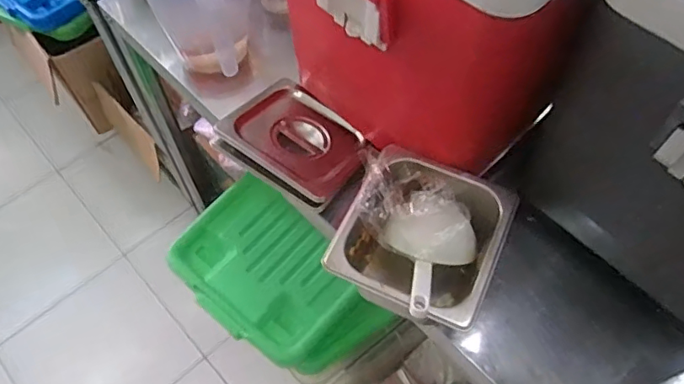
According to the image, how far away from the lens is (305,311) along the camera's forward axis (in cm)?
103.4

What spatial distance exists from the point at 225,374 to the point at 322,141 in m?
0.923

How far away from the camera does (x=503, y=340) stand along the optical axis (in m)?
0.613

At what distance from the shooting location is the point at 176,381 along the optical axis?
1451 millimetres

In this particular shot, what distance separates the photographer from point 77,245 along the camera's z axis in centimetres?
161.3

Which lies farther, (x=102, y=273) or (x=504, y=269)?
(x=102, y=273)

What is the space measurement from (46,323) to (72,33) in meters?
0.781

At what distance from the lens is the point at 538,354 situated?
610 millimetres

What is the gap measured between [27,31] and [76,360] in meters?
0.876

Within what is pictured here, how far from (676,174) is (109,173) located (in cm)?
159.8

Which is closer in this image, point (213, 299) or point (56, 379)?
point (213, 299)

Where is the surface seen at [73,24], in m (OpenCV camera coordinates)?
(-0.705, -0.441, 1.445)

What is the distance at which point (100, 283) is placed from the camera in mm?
1565

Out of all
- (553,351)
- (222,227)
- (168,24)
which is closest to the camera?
(553,351)

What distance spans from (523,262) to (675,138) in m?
0.267

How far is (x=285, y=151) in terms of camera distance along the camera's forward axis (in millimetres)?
710

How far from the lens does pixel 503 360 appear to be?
60.3 centimetres

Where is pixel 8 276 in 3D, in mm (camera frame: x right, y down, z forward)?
(-955, 242, 1573)

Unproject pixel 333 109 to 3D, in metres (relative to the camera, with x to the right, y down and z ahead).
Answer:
(-0.011, -0.112, 0.749)

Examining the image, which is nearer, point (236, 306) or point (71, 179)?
point (236, 306)

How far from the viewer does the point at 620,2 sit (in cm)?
42.4

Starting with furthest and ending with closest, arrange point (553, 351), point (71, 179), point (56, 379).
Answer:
point (71, 179) > point (56, 379) > point (553, 351)

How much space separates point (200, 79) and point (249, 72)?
0.080m
